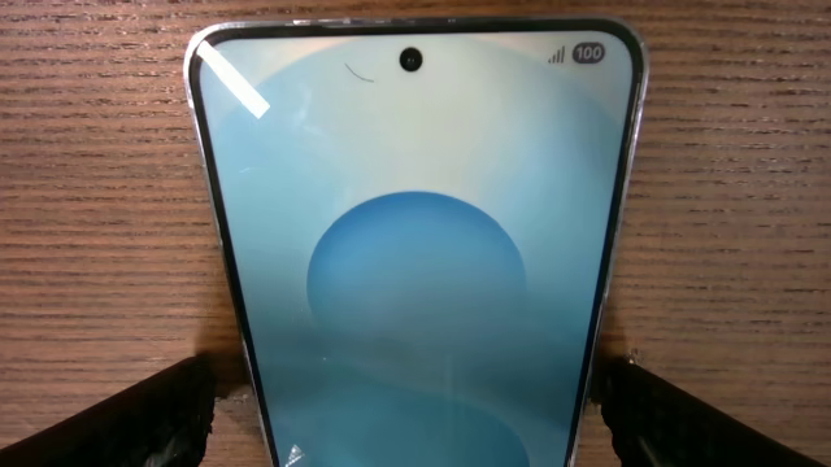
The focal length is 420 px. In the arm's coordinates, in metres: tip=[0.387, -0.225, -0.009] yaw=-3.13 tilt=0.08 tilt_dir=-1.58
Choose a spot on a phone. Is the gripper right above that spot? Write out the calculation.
Phone: pixel (417, 142)
Where the gripper would land: (412, 383)
Gap right in the image ≈ 0.001 m
Gap up in the image ≈ 0.054 m
Image right, in the arm's axes = (cos(yaw), sin(yaw)) = (cos(-3.13), sin(-3.13)) = (-1.000, -0.012)
Image up, in the arm's axes = (-sin(yaw), cos(yaw)) = (0.012, -1.000)
Move = gap right × image right + gap up × image up = 0.001 × (-1.000, -0.012) + 0.054 × (0.012, -1.000) = (0.000, -0.054) m
Goal = tip + move = (0.387, -0.225) + (0.000, -0.054) = (0.387, -0.279) m
Distance to move = √(0.000² + (-0.054)²) = 0.054 m
Lined up (within 0.02 m)? 0.054 ≥ 0.02, so no
